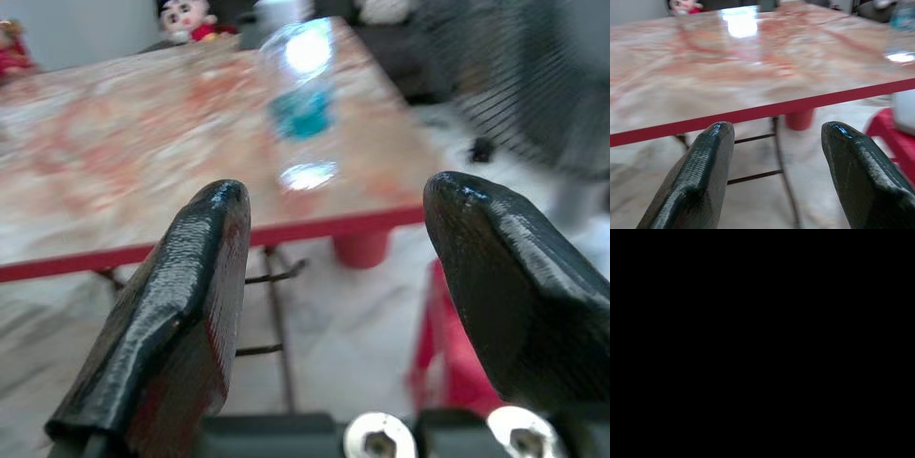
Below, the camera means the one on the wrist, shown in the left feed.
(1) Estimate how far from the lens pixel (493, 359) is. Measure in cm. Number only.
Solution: 7.0
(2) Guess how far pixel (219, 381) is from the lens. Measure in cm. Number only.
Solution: 6.4
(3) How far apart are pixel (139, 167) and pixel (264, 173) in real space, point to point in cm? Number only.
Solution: 17.1
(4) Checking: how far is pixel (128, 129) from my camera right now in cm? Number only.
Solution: 57.8
